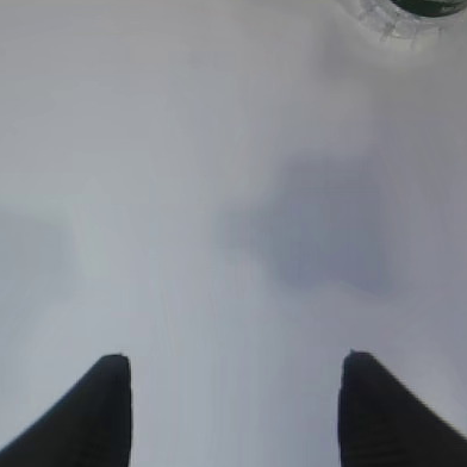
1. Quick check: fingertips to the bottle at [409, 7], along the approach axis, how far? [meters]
0.203 m.
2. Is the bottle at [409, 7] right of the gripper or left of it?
Right.
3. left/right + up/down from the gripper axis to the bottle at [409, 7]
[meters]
0.084 m right, 0.076 m up.
